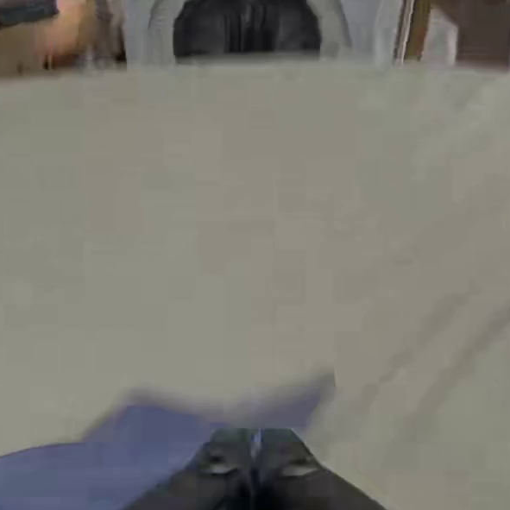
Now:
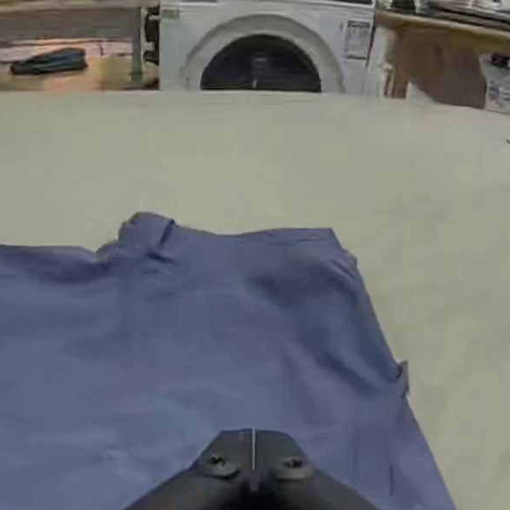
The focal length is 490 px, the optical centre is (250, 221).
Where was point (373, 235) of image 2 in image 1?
[343, 418]
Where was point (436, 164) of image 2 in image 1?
[461, 209]
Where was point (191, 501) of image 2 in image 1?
on the gripper
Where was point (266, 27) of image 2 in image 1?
out of view
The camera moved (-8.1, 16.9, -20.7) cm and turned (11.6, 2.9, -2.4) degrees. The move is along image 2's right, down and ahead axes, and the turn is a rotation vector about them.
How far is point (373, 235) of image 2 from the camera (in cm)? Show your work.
In image 1: (343, 418)
Lens distortion: too large to triangulate
Depth by eye: about 46.9 cm
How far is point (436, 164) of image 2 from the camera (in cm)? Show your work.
In image 1: (461, 209)
Lens distortion: too large to triangulate
Depth by eye: about 65.9 cm
